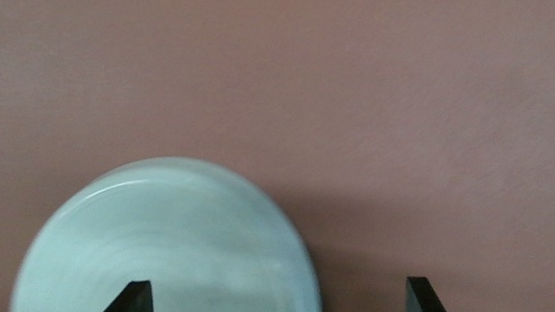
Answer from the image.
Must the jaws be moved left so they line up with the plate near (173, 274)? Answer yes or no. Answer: yes
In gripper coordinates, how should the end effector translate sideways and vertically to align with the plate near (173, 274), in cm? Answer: left: 6.2 cm, down: 2.4 cm
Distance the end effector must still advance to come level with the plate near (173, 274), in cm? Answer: 6.2 cm
